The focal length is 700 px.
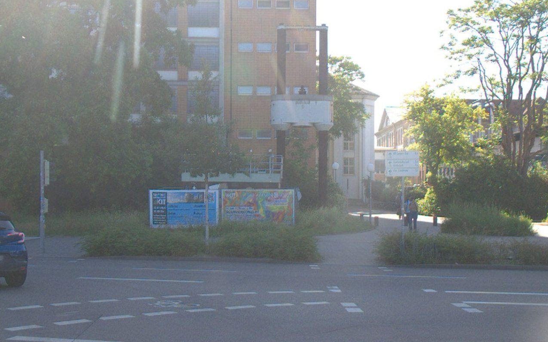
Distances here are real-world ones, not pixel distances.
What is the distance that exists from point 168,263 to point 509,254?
34.6 feet

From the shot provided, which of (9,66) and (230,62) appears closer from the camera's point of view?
(9,66)

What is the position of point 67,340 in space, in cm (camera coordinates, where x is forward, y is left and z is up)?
(841, 252, -197)

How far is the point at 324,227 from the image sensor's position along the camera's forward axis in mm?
32266

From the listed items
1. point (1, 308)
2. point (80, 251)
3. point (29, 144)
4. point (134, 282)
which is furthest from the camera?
point (29, 144)

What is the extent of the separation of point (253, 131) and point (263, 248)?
39.4 meters

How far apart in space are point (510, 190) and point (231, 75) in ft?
82.4

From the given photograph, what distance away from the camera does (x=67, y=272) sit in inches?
703

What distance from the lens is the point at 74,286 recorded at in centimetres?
1429

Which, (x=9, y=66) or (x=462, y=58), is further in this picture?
(x=462, y=58)

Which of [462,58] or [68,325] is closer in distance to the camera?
[68,325]

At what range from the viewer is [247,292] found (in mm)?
13424

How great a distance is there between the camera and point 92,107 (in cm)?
3450

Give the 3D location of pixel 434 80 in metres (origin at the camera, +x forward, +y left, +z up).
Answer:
(53.62, -12.35, 6.61)

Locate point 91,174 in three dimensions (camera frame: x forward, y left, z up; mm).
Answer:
(33957, 8873, -163)

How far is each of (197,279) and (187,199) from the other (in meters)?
16.5

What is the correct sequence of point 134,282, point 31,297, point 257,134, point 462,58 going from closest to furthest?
point 31,297, point 134,282, point 462,58, point 257,134

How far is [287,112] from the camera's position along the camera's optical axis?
129ft

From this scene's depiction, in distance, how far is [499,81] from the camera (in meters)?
53.7

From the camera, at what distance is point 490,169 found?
5155 cm

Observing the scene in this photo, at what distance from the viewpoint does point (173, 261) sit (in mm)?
22018

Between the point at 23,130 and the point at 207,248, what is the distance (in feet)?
45.5

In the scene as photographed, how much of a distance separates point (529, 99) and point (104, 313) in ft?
156
